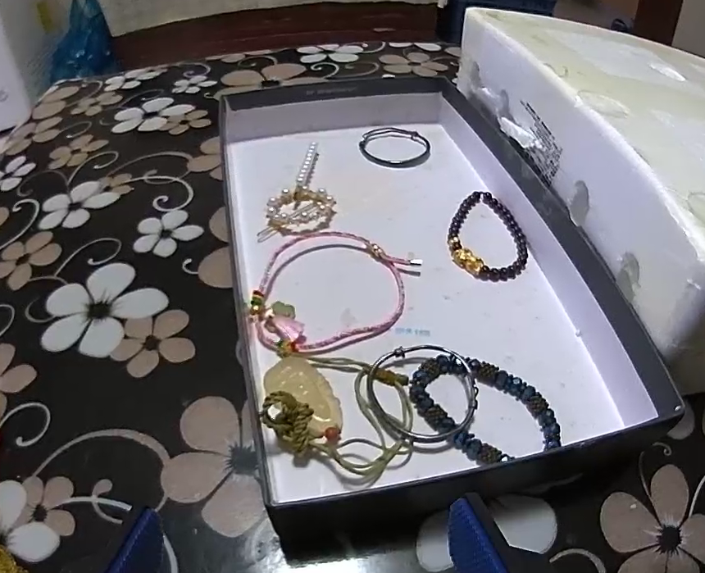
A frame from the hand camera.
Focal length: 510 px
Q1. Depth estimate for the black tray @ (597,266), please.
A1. about 22.7 cm

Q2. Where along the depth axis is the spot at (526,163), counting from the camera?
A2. about 27.8 cm

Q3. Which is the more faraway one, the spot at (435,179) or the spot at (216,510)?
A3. the spot at (435,179)

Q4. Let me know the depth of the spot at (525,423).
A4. about 20.6 cm

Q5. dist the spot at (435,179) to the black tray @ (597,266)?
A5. about 13.4 cm

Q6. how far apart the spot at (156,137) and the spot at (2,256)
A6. about 15.7 cm

